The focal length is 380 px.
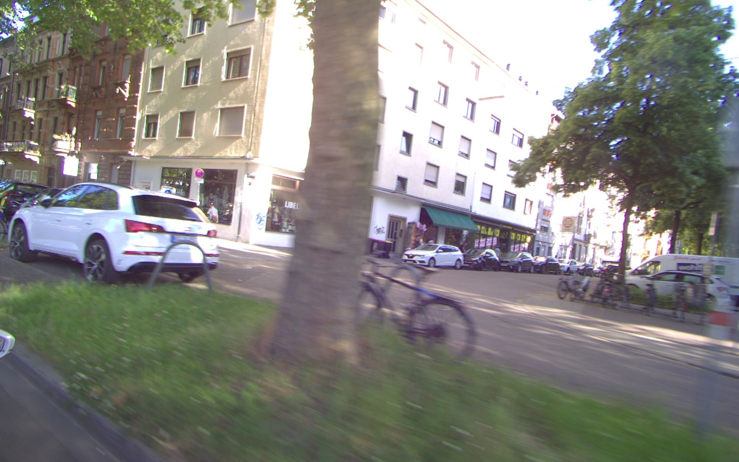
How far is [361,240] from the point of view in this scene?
10.4 ft

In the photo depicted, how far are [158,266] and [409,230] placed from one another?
21.3 meters

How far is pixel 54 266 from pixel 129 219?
3.17 meters

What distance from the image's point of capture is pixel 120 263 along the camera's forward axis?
573cm

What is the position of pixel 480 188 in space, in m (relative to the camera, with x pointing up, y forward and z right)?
(4.29, 32.11, 9.20)

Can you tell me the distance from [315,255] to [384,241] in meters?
21.3

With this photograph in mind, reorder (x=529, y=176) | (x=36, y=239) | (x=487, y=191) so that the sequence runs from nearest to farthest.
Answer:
(x=36, y=239) → (x=529, y=176) → (x=487, y=191)

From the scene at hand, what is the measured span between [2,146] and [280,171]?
3328 cm

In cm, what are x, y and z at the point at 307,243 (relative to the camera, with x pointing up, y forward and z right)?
(-2, 297, -50)

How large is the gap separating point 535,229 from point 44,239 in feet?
129

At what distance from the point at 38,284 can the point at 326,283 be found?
218 inches

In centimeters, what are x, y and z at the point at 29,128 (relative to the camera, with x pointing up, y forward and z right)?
(976, 3427, -3085)

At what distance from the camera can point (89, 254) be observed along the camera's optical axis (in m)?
6.08

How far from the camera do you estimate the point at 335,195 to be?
2946 mm

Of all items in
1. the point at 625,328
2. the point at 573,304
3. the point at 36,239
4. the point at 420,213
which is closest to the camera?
the point at 36,239

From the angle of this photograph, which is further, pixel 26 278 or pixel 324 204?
pixel 26 278

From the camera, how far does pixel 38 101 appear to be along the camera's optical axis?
3315 centimetres

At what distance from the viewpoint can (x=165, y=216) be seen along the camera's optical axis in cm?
620

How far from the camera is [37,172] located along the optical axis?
107 ft

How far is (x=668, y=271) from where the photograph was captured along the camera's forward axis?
17.3 meters

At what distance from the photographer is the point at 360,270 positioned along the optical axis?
3.23m

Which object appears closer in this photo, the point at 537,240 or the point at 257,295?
the point at 257,295

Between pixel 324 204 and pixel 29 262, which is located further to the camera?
pixel 29 262
